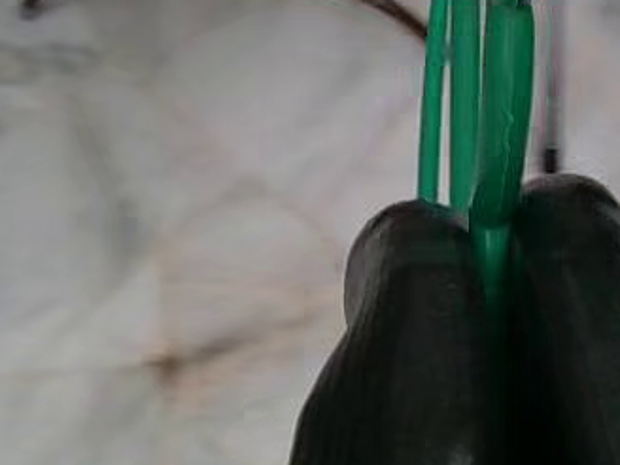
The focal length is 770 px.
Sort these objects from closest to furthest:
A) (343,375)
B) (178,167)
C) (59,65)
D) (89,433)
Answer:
(343,375)
(89,433)
(178,167)
(59,65)

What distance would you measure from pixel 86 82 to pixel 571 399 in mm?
1081

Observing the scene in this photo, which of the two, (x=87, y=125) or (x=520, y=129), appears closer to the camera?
(x=520, y=129)

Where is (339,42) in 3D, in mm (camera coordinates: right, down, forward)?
(41, -254, 1026)

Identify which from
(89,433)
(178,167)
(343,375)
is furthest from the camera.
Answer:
(178,167)

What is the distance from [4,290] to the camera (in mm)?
933

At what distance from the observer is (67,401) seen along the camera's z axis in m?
0.861

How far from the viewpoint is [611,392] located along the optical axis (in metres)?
0.059

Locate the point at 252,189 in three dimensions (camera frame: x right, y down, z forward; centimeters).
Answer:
(-6.5, -5.1, 93.1)

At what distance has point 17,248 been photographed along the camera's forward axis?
3.135 feet

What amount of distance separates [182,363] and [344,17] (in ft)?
1.670

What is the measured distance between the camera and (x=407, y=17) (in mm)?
931

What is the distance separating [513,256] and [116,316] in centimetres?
84.8

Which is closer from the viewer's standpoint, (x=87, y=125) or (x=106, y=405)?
(x=106, y=405)

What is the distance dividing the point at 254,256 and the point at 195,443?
8.15 inches

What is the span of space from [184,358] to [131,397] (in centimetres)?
6.5

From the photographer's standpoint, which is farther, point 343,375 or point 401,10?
point 401,10

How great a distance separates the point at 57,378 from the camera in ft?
2.865

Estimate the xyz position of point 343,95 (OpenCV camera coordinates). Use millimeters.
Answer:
(44, -174, 977)

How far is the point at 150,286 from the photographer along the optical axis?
89.8cm

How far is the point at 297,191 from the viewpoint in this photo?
917 millimetres

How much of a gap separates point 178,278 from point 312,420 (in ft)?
2.755

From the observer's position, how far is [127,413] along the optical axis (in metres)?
0.839
